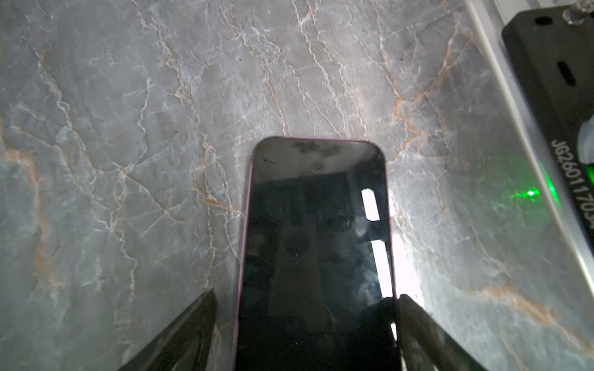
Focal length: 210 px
How far must you still advance to be level with the pink-edged phone @ column 315, row 225? In cm, please. Digits only.
Answer: 2.5
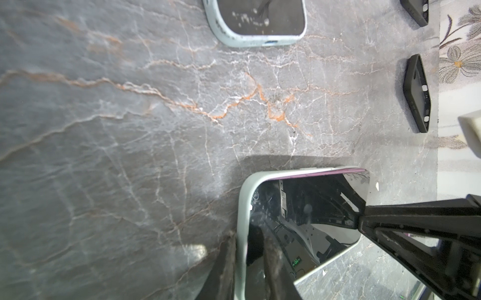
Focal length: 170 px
How far must you still advance to be level with the pale green phone case @ column 241, row 208? In cm, please. Digits only.
Answer: 0.9
